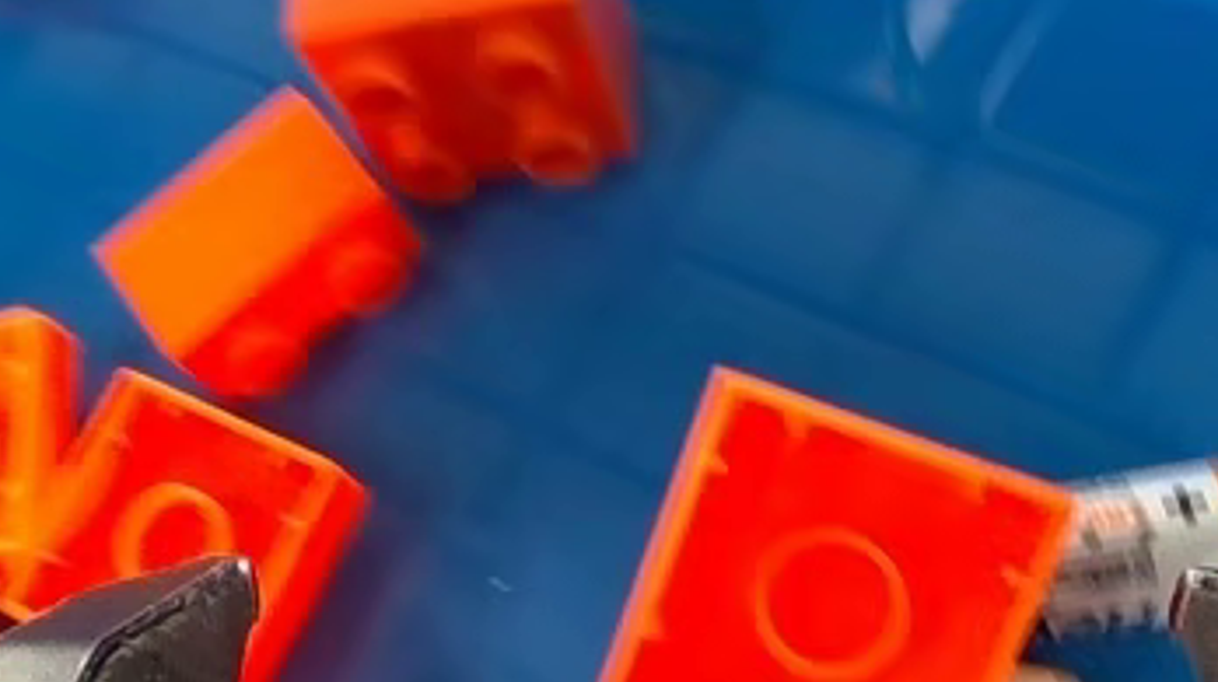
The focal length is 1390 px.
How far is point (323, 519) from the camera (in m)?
0.150
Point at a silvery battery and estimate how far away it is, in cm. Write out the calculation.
Position in the image: (1149, 522)
Edges: (1136, 474), (1157, 623)
Size in pixels = sqrt((1157 - 1136)**2 + (623 - 474)**2) = 150 px
Real size ~ 1.4 cm
Distance from the camera = focal length * real size / size in pixels = 1390 * 1.4 / 150 = 13.0 cm
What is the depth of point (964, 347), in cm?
14.4
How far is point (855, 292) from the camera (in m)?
0.150
